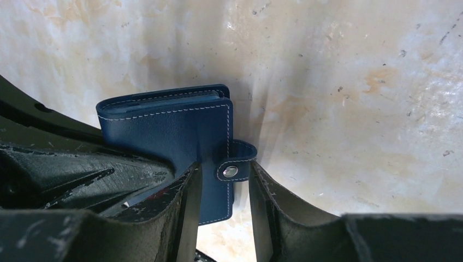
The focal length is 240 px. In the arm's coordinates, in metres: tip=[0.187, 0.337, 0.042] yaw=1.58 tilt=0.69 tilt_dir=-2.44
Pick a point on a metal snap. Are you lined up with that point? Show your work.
Metal snap: pixel (230, 171)
Going straight down, the gripper lands at: (225, 165)
Error right in the image ~ 0.003 m
Error up in the image ~ -0.005 m
Image right, in the arm's axes = (cos(yaw), sin(yaw)) = (cos(1.58), sin(1.58)) = (-0.009, 1.000)
Image up, in the arm's axes = (-sin(yaw), cos(yaw)) = (-1.000, -0.009)
Move = error right * image right + error up * image up = 0.003 * (-0.009, 1.000) + (-0.005) * (-1.000, -0.009) = (0.005, 0.003) m
New position = tip + move = (0.187, 0.337) + (0.005, 0.003) = (0.192, 0.340) m
Length of the move = sqrt(0.005**2 + 0.003**2) = 0.006 m
Lined up (within 0.02 m)? 0.006 < 0.02, so yes
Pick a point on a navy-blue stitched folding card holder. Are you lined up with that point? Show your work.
Navy-blue stitched folding card holder: pixel (171, 124)
Going straight down, the gripper lands at: (225, 165)
Error right in the image ~ -0.025 m
Error up in the image ~ 0.028 m
Image right, in the arm's axes = (cos(yaw), sin(yaw)) = (cos(1.58), sin(1.58)) = (-0.009, 1.000)
Image up, in the arm's axes = (-sin(yaw), cos(yaw)) = (-1.000, -0.009)
Move = error right * image right + error up * image up = -0.025 * (-0.009, 1.000) + 0.028 * (-1.000, -0.009) = (-0.028, -0.025) m
New position = tip + move = (0.187, 0.337) + (-0.028, -0.025) = (0.159, 0.312) m
Length of the move = sqrt((-0.028)**2 + (-0.025)**2) = 0.038 m
Lined up (within 0.02 m)? 0.038 >= 0.02, so no
